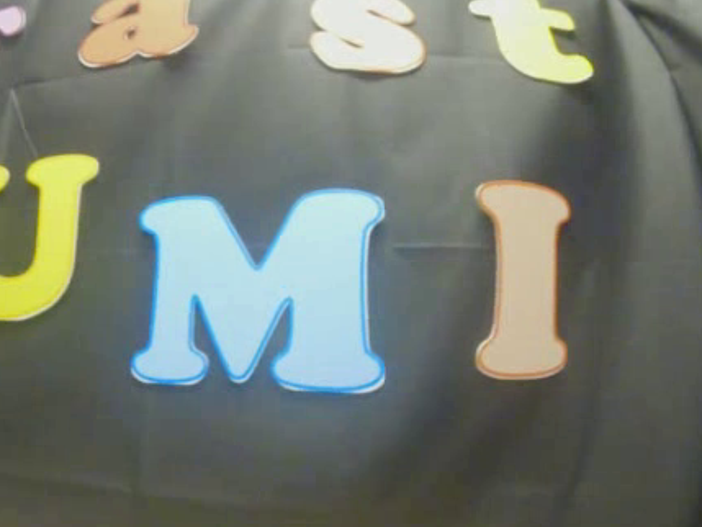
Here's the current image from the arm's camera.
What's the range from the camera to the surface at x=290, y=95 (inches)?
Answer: Around 31.4in.
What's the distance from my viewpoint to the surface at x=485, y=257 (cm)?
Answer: The depth is 71.5cm.
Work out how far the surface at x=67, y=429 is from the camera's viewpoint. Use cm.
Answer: It's 62.5cm away.
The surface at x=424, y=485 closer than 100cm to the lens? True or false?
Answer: True.
